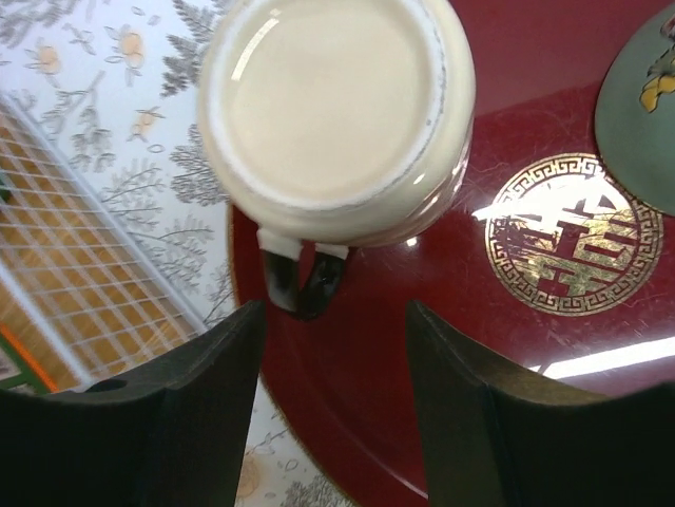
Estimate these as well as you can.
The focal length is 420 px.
In this photo, of point 59,143 and point 618,387, the more distant one is point 59,143.
In this photo, of point 469,340 and point 160,406, the more distant one is point 469,340.
In this photo, of point 235,227 and point 13,148, the more distant one is point 13,148.
In camera coordinates, point 617,336 has a depth of 0.176 metres.
